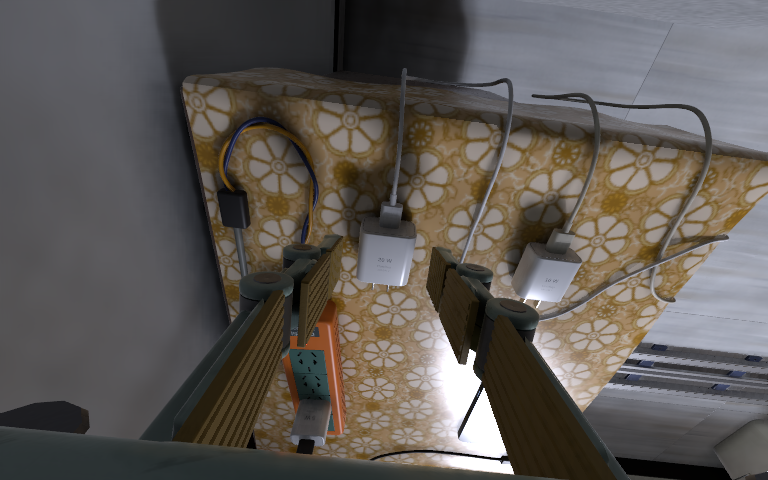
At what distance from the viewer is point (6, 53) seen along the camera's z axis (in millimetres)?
125

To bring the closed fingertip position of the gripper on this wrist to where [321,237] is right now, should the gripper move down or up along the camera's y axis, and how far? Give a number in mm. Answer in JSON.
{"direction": "up", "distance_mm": 24}

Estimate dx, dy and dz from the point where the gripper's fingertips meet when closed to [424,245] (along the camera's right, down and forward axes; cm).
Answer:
(3.2, -1.7, 5.1)

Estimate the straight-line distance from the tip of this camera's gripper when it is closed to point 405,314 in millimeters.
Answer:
108

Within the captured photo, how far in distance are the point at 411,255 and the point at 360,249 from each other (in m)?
0.04

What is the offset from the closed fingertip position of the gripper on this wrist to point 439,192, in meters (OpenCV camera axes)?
(0.040, -0.057, 0.026)

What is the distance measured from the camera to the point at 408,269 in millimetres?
233

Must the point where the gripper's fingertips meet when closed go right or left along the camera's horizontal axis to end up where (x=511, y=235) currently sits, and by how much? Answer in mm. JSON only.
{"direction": "right", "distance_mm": 101}

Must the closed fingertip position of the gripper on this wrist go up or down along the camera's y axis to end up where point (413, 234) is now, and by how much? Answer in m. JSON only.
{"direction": "up", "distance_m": 0.026}

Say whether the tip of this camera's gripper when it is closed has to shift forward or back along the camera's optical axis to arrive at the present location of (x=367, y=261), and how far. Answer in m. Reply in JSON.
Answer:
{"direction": "forward", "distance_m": 0.029}

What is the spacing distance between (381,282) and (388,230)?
0.144 feet

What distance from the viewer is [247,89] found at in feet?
0.64

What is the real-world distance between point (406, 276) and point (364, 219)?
0.06 m

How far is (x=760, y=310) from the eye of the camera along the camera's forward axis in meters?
1.24

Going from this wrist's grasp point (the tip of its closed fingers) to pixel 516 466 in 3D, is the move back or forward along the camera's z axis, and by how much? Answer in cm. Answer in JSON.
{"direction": "back", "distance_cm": 11.2}

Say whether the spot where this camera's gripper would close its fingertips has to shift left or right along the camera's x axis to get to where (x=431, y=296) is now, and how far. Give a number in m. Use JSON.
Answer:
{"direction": "right", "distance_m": 0.031}

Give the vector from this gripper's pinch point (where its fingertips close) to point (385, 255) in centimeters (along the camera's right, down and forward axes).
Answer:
(0.0, -1.0, 2.5)

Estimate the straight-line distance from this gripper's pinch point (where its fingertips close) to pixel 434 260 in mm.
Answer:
35

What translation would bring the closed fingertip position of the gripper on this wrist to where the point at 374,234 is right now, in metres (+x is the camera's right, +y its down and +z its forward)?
(-0.008, -0.026, 0.016)

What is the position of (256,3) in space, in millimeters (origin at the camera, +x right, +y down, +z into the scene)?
(-140, -259, 332)
